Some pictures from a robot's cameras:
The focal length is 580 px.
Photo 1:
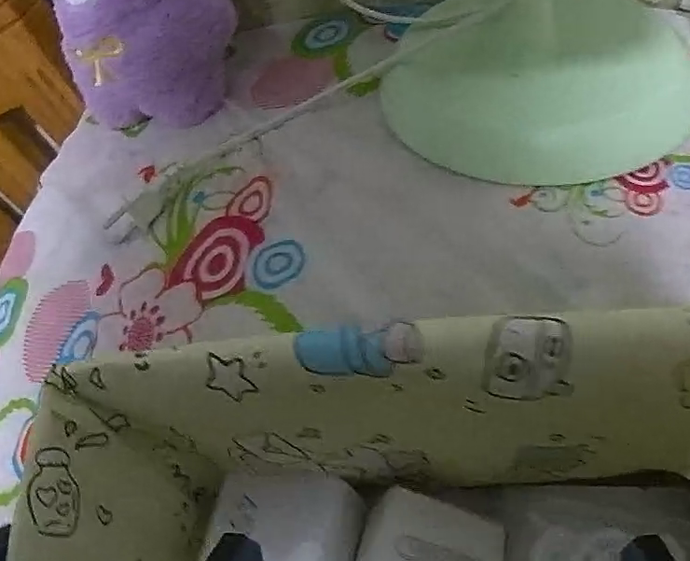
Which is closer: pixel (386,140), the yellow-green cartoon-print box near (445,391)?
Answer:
yellow-green cartoon-print box near (445,391)
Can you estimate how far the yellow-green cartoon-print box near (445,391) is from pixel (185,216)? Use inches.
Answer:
9.1
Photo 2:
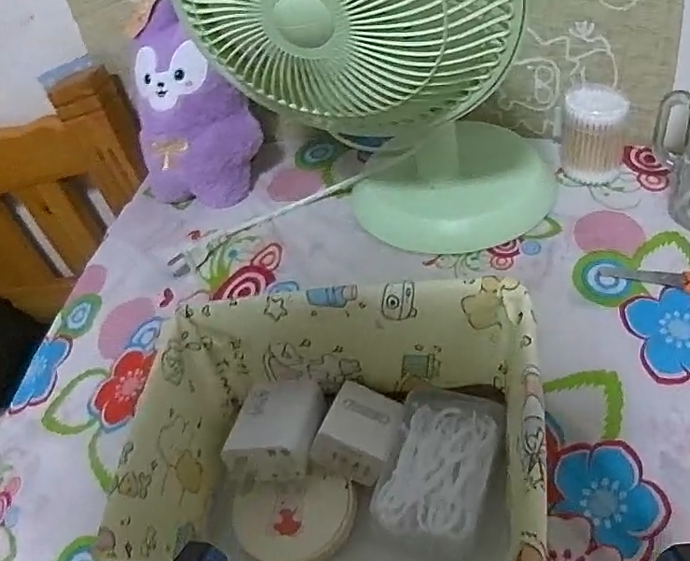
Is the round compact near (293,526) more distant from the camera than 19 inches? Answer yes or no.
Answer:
no
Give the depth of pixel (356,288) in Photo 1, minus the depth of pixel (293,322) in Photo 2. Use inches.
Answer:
-2.3
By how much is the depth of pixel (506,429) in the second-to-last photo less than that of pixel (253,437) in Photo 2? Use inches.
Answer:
6.9
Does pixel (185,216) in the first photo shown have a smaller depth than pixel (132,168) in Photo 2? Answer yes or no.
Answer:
yes
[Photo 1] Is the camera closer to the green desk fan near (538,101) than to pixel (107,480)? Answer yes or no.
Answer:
no
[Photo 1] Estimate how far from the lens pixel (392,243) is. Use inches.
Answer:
10.0
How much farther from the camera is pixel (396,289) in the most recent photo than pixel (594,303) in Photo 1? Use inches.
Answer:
3.1
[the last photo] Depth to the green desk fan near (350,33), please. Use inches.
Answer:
11.1
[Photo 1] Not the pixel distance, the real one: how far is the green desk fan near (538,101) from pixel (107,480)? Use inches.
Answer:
9.3
